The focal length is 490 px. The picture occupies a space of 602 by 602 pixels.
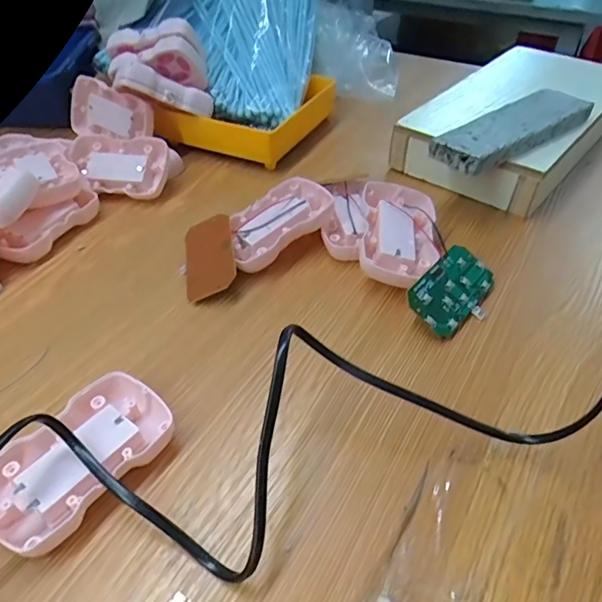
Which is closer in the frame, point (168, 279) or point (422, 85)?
point (168, 279)

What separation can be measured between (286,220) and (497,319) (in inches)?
6.32

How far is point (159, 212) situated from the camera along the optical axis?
41.2 centimetres

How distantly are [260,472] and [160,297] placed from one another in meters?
0.17

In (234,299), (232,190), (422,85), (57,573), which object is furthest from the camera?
(422,85)

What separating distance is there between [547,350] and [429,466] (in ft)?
0.38

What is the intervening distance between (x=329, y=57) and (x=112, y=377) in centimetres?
44.3

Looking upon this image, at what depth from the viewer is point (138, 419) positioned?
263 mm

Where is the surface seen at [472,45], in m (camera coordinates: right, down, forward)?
(0.310, -0.463, 0.889)

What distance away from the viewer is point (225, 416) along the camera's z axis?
0.886ft

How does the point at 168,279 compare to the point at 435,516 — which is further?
the point at 168,279

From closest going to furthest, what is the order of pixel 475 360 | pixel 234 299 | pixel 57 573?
1. pixel 57 573
2. pixel 475 360
3. pixel 234 299

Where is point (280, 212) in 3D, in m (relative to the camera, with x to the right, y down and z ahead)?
(-0.015, -0.066, 0.363)

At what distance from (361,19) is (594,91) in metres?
0.28

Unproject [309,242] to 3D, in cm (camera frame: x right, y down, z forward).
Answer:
(0.6, -4.5, 37.5)

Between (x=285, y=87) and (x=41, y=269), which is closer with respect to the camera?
(x=41, y=269)

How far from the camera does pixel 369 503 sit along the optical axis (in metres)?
0.23

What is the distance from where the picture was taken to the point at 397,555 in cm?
21.3

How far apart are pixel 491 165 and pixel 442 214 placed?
58 millimetres

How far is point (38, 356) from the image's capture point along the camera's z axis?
305 millimetres

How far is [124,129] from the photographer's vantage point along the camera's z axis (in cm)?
45.1

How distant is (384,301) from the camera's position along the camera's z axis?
329 mm

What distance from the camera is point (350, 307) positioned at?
1.088ft
